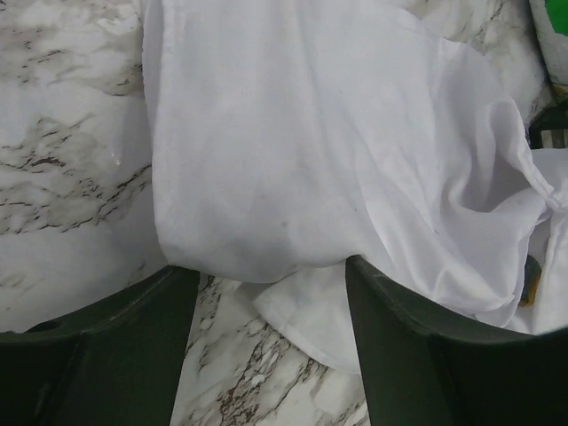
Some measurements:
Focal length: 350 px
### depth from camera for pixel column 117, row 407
3.0 inches

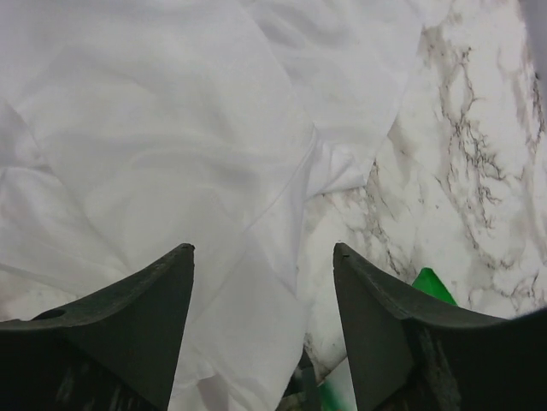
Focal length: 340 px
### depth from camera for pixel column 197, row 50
9.6 inches

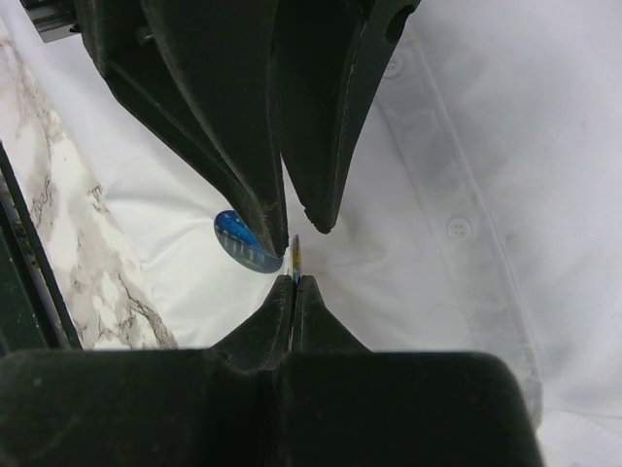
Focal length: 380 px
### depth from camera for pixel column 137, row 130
8.4 inches

